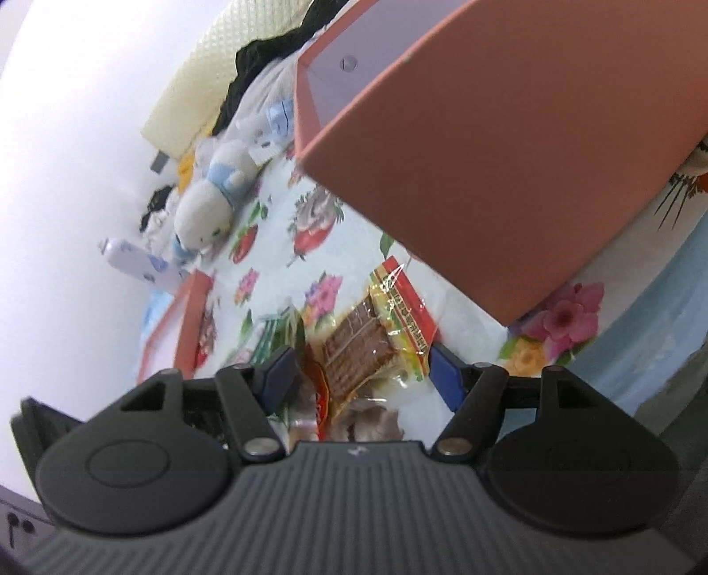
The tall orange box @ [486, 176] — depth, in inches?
~3.5 inches
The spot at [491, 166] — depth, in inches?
~3.4 inches
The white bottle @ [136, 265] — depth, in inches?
~20.9 inches
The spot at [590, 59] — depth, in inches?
~2.4 inches
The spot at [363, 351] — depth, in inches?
~7.8 inches
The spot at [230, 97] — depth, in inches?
~36.2 inches
